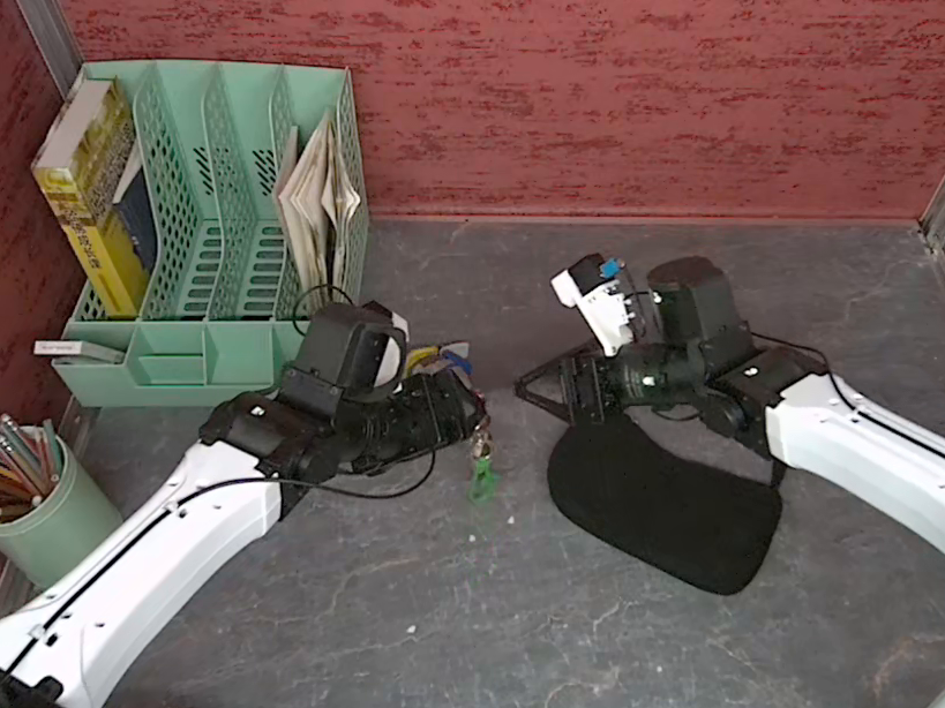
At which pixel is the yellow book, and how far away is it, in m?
(82, 160), 0.929 m
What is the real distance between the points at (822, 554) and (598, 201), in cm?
58.1
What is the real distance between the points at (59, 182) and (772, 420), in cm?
77.4
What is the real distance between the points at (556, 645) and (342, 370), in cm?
41.8
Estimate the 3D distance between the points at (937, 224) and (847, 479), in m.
0.821
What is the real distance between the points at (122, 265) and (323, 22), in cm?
38.7
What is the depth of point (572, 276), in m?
0.771
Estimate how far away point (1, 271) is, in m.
0.933
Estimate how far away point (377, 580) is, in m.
0.898
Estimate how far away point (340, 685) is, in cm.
83.1
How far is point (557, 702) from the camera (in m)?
0.821
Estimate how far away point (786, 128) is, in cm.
114.9
